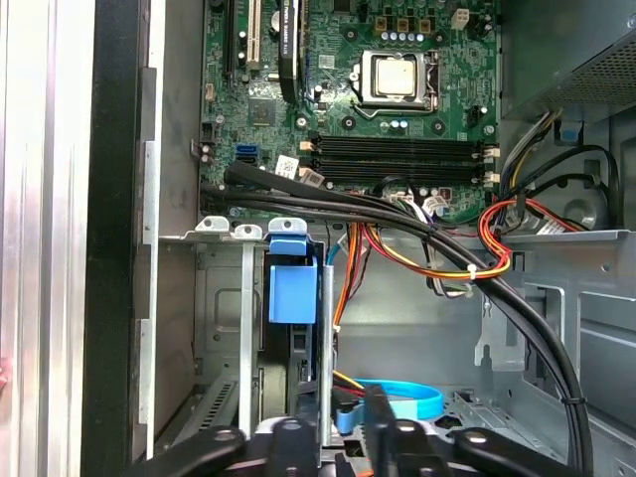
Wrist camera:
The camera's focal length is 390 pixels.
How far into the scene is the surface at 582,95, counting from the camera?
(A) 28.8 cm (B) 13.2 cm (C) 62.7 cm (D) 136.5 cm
(A)
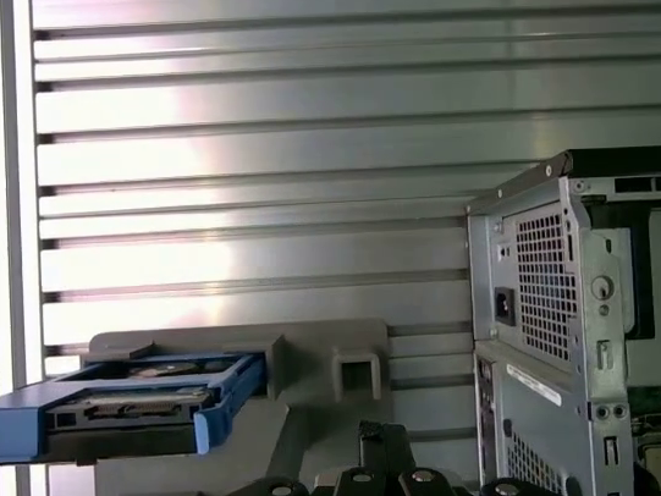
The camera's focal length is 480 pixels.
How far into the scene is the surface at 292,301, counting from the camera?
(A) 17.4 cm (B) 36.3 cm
(B)
